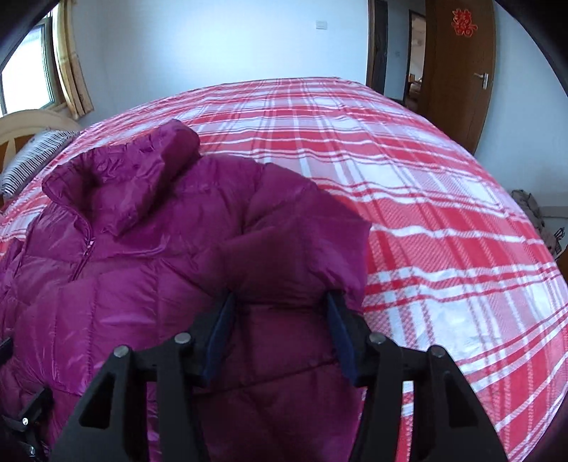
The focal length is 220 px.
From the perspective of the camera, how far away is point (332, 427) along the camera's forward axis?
0.232 feet

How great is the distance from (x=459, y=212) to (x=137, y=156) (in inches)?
14.79

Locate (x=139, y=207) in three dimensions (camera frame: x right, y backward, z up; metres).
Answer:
(-0.096, -0.127, 0.026)

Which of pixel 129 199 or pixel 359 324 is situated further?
pixel 129 199

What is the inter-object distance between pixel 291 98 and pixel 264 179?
16.01 inches

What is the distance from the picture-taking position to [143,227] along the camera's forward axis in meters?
0.14

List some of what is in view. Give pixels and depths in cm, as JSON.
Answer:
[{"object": "plaid bed", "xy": [408, 171], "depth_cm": 21.1}]

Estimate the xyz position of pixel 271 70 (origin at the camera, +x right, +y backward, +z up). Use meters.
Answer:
(-0.062, -1.302, 1.355)

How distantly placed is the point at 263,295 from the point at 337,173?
6.01 inches

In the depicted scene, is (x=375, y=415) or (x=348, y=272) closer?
(x=375, y=415)

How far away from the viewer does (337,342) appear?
8.8 cm

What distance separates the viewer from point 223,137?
28.9cm

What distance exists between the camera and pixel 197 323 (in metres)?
0.08

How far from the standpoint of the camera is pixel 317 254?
109 mm

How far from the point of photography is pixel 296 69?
129.5 centimetres

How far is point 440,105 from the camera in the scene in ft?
4.21

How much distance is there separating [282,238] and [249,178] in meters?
0.09

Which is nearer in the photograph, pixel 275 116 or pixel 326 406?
pixel 326 406
